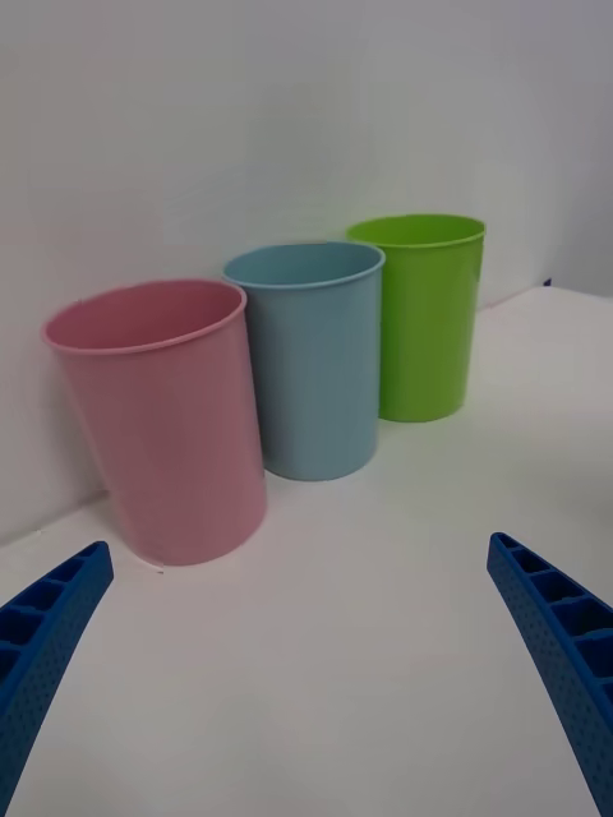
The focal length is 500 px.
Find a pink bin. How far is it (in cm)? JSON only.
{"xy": [165, 421], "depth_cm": 38.2}
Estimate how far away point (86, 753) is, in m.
0.332
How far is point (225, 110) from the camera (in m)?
0.489
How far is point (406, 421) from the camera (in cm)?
63.6
